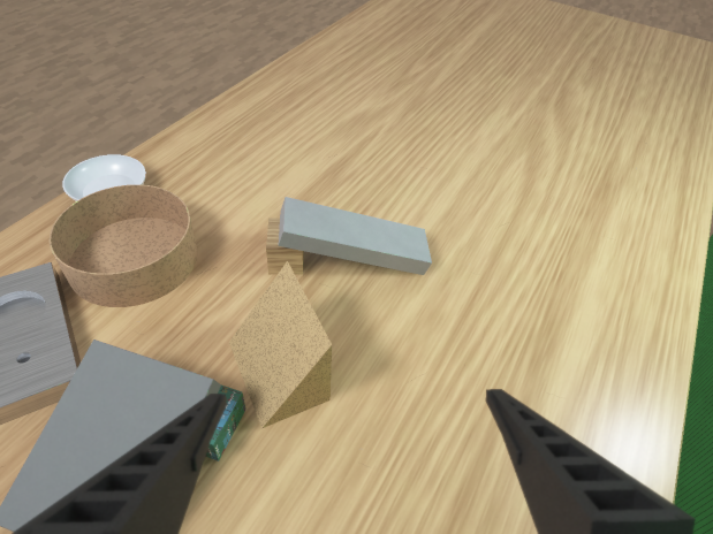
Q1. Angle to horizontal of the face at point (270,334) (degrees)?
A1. 54

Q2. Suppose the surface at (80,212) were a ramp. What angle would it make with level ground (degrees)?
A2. 90

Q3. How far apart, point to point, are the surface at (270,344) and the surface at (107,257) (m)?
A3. 0.22

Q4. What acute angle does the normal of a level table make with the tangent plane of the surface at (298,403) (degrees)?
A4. 0

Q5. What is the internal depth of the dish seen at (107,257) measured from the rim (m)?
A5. 0.04

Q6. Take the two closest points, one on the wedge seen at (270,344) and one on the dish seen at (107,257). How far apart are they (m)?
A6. 0.09

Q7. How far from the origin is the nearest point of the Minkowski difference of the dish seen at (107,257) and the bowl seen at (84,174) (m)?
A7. 0.01

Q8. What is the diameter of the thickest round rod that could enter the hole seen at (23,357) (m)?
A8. 0.01

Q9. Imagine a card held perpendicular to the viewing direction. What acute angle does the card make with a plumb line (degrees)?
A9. 47

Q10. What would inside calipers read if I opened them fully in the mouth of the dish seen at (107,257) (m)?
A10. 0.12

